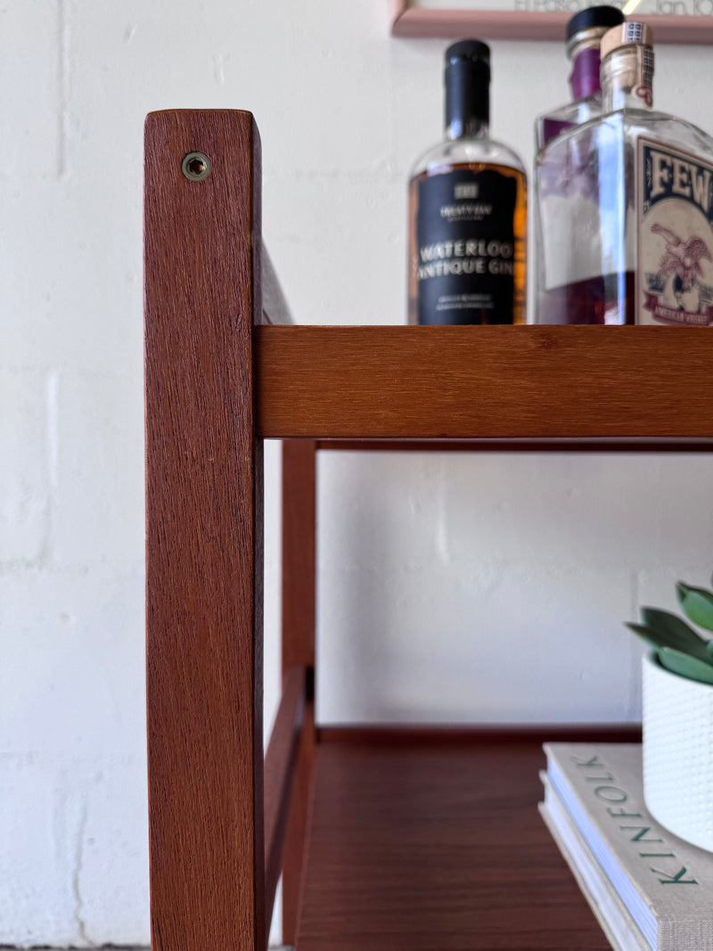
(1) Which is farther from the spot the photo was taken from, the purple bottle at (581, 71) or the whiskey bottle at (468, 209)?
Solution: the purple bottle
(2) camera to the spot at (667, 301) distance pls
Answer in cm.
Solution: 69.4 centimeters
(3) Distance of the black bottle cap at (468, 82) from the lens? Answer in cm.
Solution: 75.1 centimeters
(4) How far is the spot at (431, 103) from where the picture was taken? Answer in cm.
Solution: 111.5 centimeters
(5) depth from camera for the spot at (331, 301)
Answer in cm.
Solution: 113.0 centimeters
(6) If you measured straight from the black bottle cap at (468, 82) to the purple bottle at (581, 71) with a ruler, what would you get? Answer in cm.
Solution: 14.8 centimeters
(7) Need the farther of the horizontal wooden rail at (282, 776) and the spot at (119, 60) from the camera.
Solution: the spot at (119, 60)
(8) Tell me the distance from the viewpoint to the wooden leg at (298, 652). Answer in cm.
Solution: 108.3 centimeters
